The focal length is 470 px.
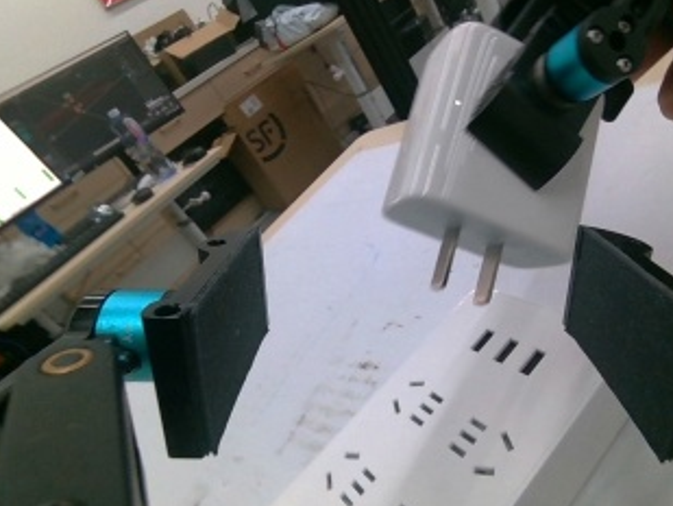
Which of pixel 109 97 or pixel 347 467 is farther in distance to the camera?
pixel 109 97

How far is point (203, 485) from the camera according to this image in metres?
0.29

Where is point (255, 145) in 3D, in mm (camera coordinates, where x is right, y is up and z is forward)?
(-416, 566, 2521)

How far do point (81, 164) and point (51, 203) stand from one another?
672mm

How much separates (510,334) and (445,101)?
131 mm

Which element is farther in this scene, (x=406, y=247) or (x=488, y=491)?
(x=406, y=247)

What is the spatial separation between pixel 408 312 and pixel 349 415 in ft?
0.26

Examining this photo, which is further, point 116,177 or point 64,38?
point 64,38

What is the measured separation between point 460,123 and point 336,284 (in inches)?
11.34

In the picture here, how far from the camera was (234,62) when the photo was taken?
2748 millimetres

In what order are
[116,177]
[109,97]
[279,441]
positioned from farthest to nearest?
[116,177], [109,97], [279,441]

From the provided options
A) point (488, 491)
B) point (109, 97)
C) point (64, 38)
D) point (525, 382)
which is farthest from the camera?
point (64, 38)

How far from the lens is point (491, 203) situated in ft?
0.34

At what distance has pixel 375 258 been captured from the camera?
1.257 feet

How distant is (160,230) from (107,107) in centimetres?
72.5

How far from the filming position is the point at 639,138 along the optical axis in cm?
31.3

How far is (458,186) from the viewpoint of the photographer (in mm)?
102

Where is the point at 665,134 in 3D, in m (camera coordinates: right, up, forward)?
(0.223, 0.081, 0.302)

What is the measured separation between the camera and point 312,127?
269.6cm

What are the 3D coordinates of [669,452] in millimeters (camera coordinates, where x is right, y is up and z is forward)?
(53, -32, 70)

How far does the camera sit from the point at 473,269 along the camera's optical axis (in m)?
0.30

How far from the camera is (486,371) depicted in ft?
0.64

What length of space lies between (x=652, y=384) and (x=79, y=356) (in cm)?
8.9
